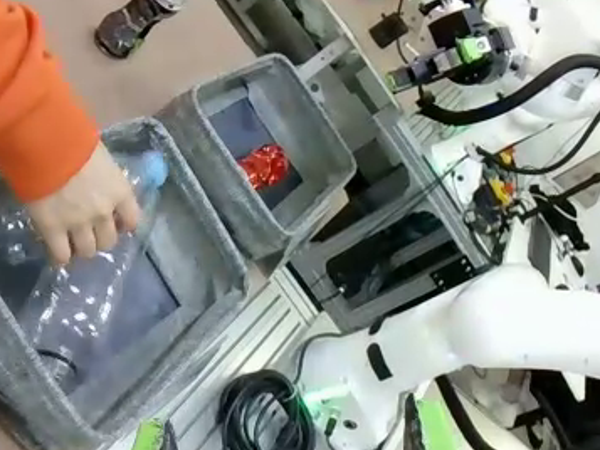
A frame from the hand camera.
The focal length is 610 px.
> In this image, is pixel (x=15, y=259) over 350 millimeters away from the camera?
yes
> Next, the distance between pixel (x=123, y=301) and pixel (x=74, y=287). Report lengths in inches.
The 3D distance between pixel (x=123, y=301) and pixel (x=74, y=287) comes to 2.3 inches.
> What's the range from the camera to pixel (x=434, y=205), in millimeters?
The estimated depth of pixel (x=434, y=205) from the camera is 1876 millimeters.
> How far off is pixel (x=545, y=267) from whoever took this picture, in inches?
The distance from the camera to pixel (x=545, y=267) is 86.7 inches.
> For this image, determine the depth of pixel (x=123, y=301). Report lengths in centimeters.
Relative to the camera, pixel (x=123, y=301) sits at a depth of 59.5 centimeters.
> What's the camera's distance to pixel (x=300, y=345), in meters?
The camera is separated from pixel (x=300, y=345) by 0.996 meters.
